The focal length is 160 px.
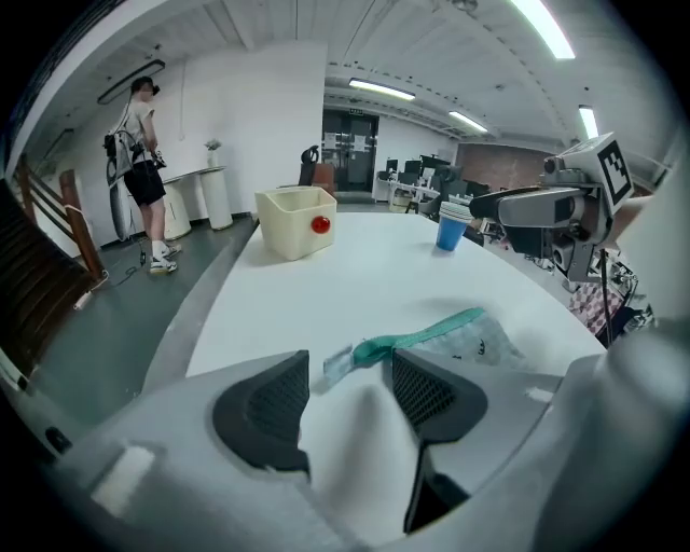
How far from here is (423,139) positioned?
154.72 inches

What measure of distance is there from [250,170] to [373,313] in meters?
2.49

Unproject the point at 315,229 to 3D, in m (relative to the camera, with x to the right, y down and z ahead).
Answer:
(-0.052, -0.068, 0.257)

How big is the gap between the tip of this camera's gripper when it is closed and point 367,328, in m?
0.05

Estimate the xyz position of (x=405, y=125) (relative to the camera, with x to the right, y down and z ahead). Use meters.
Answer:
(1.684, -4.187, 3.591)

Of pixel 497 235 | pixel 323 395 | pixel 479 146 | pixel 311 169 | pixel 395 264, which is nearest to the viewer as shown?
pixel 323 395

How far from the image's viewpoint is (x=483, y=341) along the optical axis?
129mm

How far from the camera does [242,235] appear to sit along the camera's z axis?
1.57 meters

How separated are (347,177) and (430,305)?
4.97 m

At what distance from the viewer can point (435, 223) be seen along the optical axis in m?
0.55

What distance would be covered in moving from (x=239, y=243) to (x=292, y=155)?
52.94 inches

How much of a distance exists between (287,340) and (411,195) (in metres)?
4.39

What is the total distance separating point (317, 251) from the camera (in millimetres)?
297

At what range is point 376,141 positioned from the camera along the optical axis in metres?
3.78

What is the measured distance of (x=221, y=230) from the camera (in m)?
1.71

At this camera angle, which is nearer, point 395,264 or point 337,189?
point 395,264

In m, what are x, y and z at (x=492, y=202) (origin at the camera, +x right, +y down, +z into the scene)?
(0.177, -0.084, 0.151)

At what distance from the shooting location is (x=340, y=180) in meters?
4.34

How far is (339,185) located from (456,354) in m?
5.03

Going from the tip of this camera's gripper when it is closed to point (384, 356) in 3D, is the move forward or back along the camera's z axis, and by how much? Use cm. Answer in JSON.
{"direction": "forward", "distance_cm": 2.1}

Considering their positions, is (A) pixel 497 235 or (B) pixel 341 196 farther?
(B) pixel 341 196

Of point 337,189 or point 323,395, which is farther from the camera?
point 337,189

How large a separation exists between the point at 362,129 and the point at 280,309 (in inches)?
207.38

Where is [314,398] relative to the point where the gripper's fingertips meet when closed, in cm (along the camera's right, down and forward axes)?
(-3.3, 4.2, -0.8)

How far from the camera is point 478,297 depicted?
0.21 meters

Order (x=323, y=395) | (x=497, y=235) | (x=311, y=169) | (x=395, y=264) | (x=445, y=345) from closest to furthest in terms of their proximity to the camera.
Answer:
1. (x=323, y=395)
2. (x=445, y=345)
3. (x=395, y=264)
4. (x=311, y=169)
5. (x=497, y=235)

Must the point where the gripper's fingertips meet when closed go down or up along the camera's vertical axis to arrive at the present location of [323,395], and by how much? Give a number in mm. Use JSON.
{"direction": "down", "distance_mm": 40}
